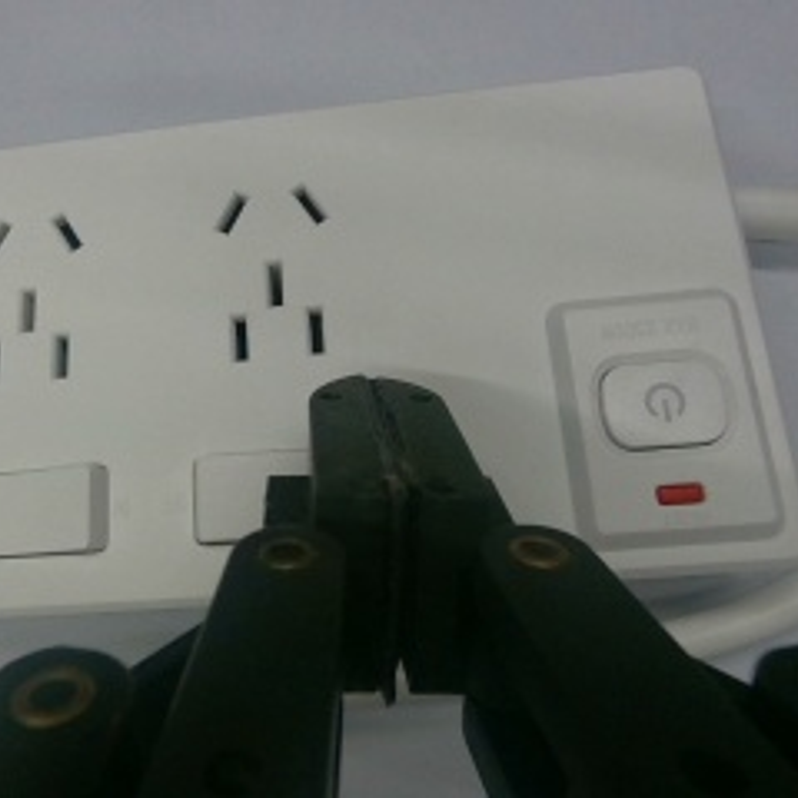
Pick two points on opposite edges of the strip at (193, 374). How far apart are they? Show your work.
Real size ≈ 8.3 cm
Edge pixels: (180, 129), (206, 594)
Size in pixels = √((206 - 180)² + (594 - 129)²) = 466 px
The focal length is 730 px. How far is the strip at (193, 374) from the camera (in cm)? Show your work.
Depth = focal length · real size / size in pixels = 730 · 8.3 / 466 = 13.0 cm
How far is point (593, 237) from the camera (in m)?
0.118
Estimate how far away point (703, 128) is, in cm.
12.0
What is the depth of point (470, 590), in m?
0.071
